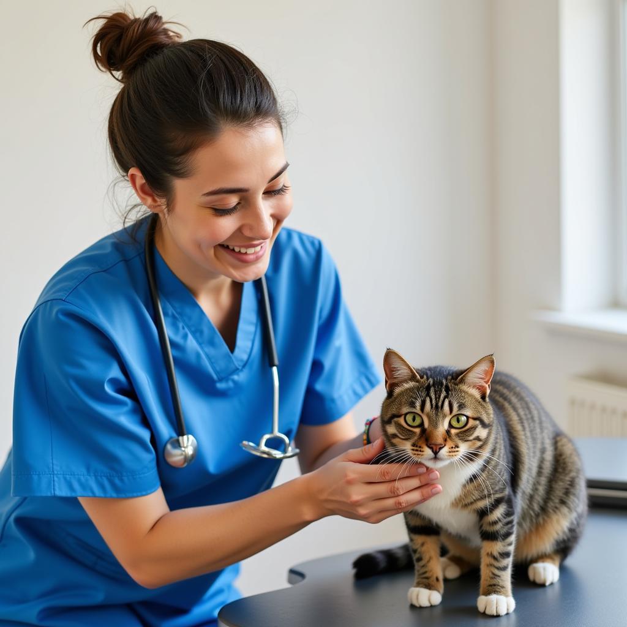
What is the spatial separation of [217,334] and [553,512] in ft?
1.97

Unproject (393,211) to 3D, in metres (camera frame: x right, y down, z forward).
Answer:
(0.26, -0.33, 2.68)

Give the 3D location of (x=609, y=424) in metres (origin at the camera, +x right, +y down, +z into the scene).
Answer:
(0.84, 0.32, 2.34)

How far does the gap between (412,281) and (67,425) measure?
171 cm

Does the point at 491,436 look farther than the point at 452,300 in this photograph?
No

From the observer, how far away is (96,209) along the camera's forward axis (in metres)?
2.22

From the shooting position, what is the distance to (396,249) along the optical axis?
2.70 meters

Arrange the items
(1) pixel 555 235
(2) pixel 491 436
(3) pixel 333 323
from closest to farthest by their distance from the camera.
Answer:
(2) pixel 491 436, (3) pixel 333 323, (1) pixel 555 235

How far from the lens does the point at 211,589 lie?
55.7 inches

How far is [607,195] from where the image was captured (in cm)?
257

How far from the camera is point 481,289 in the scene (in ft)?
9.37

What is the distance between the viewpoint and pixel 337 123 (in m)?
2.53

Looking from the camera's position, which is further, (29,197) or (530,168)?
(530,168)

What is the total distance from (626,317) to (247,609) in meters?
1.73

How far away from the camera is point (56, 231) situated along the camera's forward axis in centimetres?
217

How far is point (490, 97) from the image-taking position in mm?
2758

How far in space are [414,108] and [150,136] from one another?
1578 mm

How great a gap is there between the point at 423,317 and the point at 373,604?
1698mm

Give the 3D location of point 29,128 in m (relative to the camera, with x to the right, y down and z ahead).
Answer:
(-0.72, -0.47, 2.09)

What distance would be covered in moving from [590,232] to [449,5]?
0.86 metres

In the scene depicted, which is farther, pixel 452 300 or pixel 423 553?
pixel 452 300

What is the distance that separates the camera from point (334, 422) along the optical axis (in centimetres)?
153

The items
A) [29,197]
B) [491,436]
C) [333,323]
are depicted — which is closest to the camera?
[491,436]
